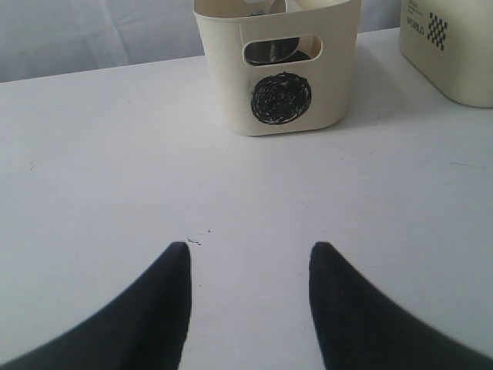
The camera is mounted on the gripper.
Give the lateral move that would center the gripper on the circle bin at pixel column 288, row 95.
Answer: Should be 0.042 m to the right.
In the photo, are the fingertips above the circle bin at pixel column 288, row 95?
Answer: No.
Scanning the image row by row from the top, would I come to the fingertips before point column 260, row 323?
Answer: Yes.
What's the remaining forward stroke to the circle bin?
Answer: Around 0.286 m forward.
